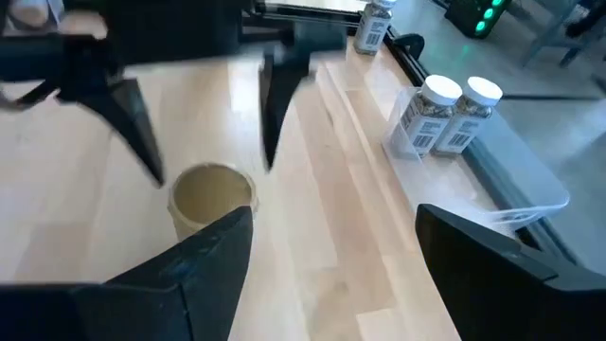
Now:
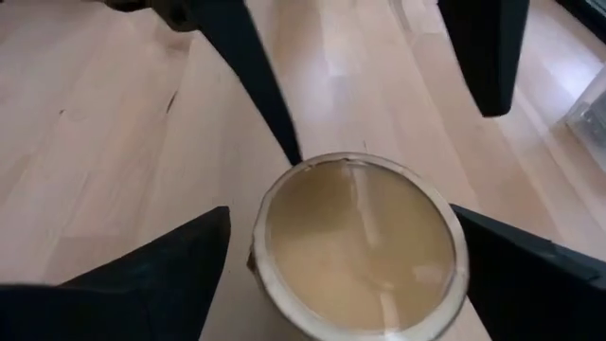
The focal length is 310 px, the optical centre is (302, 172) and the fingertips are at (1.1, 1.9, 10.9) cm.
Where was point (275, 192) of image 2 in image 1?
[177, 183]
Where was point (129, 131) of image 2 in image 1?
[79, 152]
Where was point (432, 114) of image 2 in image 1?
[299, 137]
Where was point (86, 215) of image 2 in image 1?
[52, 211]
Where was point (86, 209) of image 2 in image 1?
[52, 207]
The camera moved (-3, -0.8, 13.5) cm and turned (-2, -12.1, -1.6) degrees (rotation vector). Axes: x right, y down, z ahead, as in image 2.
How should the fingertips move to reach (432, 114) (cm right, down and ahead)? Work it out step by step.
Same point in image 1: (299, 137)
Lens distortion: small
Without the rotation = (299, 137) rotated by (2, 12.1, 1.6) degrees = (367, 126)
Shift in x = 367 - 432 = -65 px
Pixels from centre = 367 - 302 = 65 px
Depth = (focal length * move right - pixels from centre * move ahead) / shift = (310 * (-3) - 65 * 13.5) / (-65) = (-930 - 877.5) / (-65) = -1807.5 / (-65) = 27.8 cm
Right of the camera ≈ 11.8 cm
Down from the camera ≈ -5.3 cm
Offset = (right, down, depth) - fingertips = (11.8, -5.3, 27.8) - (1.1, 1.9, 10.9) = (10.7, -7.2, 16.9) cm
Would closing now pinch that exact spot? no
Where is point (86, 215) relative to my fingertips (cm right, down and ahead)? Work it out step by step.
Same point in image 1: (52, 211)
Lens distortion: small
Without the rotation = (52, 211) rotated by (2, 12.1, 1.6) degrees = (145, 191)
Shift in x = 145 - 86 = 59 px
Pixels from centre = 145 - 302 = -157 px
Depth = (focal length * move right - pixels from centre * move ahead) / shift = (310 * (-3) - (-157) * 13.5) / 59 = (-930 - (-2119.5)) / 59 = 1189.5 / 59 = 20.2 cm
Right of the camera = (x - centre x) * depth / focal length = (86 - 302) * 20.2 / 310 = -14.1 cm
Down from the camera = (y - centre y) * depth / focal length = (215 - 172) * 20.2 / 310 = 2.8 cm
Offset = (right, down, depth) - fingertips = (-14.1, 2.8, 20.2) - (1.1, 1.9, 10.9) = (-15.2, 0.9, 9.3) cm
Would closing now pinch that exact spot? no
